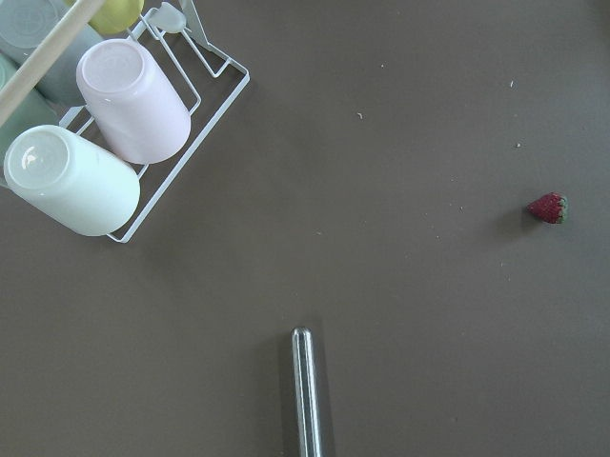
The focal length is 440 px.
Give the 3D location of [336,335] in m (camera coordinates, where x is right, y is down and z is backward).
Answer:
(0.033, 0.108, -0.460)

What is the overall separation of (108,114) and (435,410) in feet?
1.338

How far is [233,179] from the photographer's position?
0.475 meters

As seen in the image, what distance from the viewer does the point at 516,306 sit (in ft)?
1.537

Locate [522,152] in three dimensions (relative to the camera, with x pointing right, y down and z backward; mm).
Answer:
(240, -87, -489)

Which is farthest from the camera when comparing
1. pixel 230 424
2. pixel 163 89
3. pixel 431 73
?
pixel 431 73

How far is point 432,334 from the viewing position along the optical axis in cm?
46.2

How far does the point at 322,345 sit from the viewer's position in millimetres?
458

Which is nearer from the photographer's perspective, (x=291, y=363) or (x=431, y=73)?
(x=291, y=363)

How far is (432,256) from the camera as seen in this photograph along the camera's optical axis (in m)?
0.472

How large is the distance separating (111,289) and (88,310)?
31mm

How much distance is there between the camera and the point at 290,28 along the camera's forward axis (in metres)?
0.497

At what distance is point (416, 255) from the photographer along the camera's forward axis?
0.472 metres

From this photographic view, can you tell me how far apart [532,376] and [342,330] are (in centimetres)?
20.3

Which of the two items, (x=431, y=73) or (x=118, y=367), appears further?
(x=431, y=73)

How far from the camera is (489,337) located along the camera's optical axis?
46.4 centimetres

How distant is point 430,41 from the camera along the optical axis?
50.1 cm

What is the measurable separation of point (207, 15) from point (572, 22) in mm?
418

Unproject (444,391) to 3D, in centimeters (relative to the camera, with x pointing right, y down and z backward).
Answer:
(14.3, 16.5, -45.6)

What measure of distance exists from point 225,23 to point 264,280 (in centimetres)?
29.0

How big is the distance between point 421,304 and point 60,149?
359 mm

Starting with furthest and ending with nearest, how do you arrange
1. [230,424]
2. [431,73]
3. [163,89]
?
[431,73] → [230,424] → [163,89]

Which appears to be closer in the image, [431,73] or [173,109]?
[173,109]
